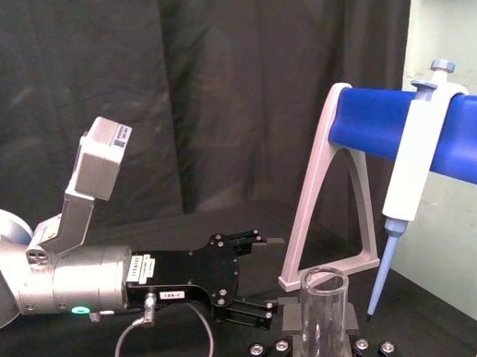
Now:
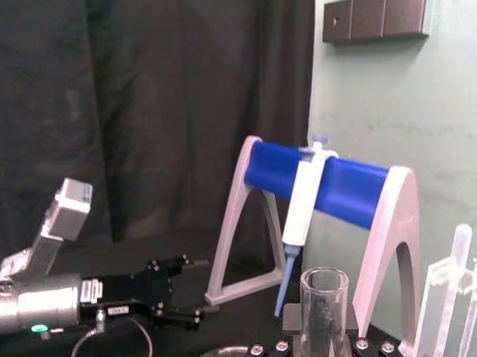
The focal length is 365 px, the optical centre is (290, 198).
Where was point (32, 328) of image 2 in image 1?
[73, 310]
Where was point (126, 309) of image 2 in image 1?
[182, 294]
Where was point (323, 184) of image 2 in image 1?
[445, 134]
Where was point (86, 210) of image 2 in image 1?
[118, 160]
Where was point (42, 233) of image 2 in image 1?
[68, 190]
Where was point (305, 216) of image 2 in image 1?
[419, 179]
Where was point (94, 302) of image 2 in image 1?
[143, 282]
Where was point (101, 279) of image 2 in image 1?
[154, 255]
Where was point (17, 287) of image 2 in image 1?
[52, 259]
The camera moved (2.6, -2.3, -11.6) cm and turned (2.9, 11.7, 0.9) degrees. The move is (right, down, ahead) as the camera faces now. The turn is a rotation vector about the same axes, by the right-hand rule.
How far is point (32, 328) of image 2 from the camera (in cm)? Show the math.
Match in image 1: (73, 310)
Lens distortion: small
Without the rotation = (73, 310) rotated by (-2.9, -11.7, -0.9) degrees = (-47, 356)
Shift in x = -47 − 32 = -79 px
Pixels from centre = -47 − 290 = -337 px
Depth = (focal length × move right − pixels from centre × move ahead) ÷ shift = (365 × 2.6 − (-337) × (-11.6)) ÷ (-79) = (949 − 3909.2) ÷ (-79) = -2960.2 ÷ (-79) = 37.5 cm
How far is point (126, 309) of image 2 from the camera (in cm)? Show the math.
Match in image 1: (182, 294)
Lens distortion: small
Without the rotation = (182, 294) rotated by (-2.9, -11.7, -0.9) degrees = (94, 326)
Shift in x = 94 − 126 = -32 px
Pixels from centre = 94 − 290 = -196 px
Depth = (focal length × move right − pixels from centre × move ahead) ÷ shift = (365 × 2.6 − (-196) × (-11.6)) ÷ (-32) = (949 − 2273.6) ÷ (-32) = -1324.6 ÷ (-32) = 41.4 cm
